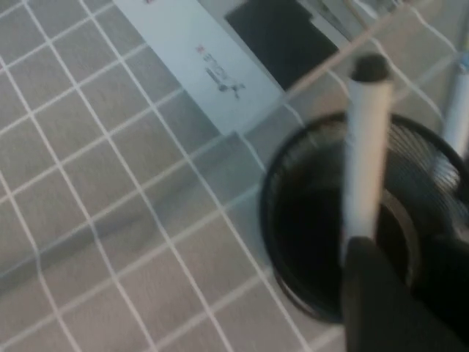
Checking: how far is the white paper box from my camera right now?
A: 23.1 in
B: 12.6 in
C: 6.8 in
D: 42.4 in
B: 12.6 in
